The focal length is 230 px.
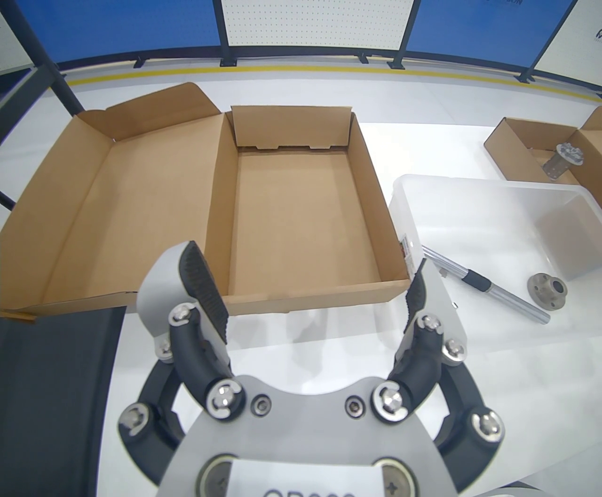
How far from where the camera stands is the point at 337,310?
279mm

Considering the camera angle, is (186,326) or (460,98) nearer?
(186,326)

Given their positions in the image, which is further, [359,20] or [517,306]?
[359,20]

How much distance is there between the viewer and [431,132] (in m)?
0.469

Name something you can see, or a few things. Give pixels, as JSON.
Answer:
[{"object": "small flange", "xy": [548, 286]}]

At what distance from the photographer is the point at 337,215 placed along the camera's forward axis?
338mm

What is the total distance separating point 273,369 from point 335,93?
164.6 cm

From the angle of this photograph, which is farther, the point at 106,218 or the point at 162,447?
the point at 106,218

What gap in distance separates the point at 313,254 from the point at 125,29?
6.027 ft

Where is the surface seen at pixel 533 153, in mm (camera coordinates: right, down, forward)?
(518, -213, 453)

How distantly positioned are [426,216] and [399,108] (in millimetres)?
1391

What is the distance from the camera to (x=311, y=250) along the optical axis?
308 millimetres

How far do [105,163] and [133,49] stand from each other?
157.8cm

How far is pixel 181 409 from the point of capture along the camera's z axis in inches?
9.19

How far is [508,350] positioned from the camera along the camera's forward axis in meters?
0.270

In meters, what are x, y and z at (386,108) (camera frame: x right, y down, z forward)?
(0.543, -0.872, 1.353)

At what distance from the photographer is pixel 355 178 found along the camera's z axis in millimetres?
362

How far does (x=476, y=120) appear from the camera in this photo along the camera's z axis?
133.9 centimetres
